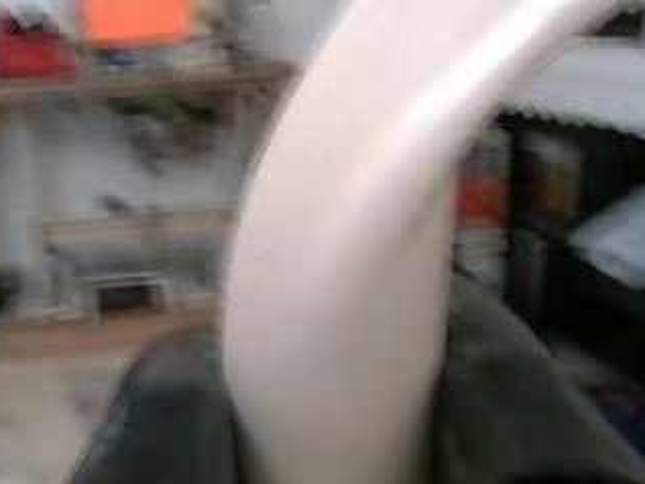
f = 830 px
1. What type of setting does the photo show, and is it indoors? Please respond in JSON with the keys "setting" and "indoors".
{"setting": "cluttered room with shelves", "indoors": true}
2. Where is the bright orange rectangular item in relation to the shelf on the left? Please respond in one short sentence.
The bright orange item is above the upper shelf at the left.
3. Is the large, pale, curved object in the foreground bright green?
No, it is pale pinkish-white.
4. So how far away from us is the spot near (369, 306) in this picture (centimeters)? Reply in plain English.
The spot near (369, 306) is at a depth of 6.7 cm.
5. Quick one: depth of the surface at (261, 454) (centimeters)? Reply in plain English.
Looking through the camera, the surface at (261, 454) is about 7.4 cm away.
